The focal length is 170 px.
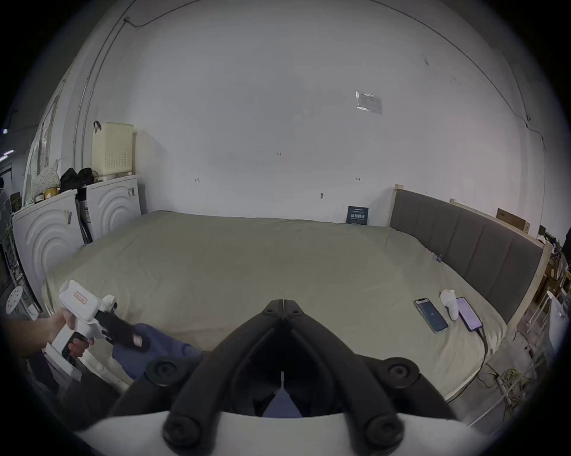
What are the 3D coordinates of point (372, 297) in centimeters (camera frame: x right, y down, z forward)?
(26.9, 21.7, 45.4)

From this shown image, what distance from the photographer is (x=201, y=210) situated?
1.266 metres

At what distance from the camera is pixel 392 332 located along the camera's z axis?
0.326 m

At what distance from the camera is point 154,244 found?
0.658 metres

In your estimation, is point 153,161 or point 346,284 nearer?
point 346,284

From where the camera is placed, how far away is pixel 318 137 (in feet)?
3.553

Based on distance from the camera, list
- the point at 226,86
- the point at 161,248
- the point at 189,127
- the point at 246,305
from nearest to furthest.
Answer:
the point at 246,305 < the point at 161,248 < the point at 226,86 < the point at 189,127

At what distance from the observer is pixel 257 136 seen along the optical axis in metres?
1.085

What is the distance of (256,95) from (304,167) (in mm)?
664

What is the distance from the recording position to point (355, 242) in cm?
84.3

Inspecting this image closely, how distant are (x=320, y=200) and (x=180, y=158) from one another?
1172 mm

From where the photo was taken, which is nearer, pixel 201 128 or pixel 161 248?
pixel 161 248

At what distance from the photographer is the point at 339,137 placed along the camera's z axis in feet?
3.526

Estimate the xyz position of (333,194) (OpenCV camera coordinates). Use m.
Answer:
(0.356, -0.255, 1.214)

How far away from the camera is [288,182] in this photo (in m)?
1.193

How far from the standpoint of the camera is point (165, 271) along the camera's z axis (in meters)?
0.492

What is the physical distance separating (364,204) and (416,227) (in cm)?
46.8

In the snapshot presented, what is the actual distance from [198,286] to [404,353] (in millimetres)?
595

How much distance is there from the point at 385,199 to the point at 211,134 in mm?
1455

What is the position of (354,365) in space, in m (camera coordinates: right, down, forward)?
(0.026, 0.051, 0.046)

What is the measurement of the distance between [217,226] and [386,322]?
37.18 inches

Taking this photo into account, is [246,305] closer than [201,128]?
Yes

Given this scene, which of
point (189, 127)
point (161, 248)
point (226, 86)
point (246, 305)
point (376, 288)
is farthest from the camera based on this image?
point (189, 127)
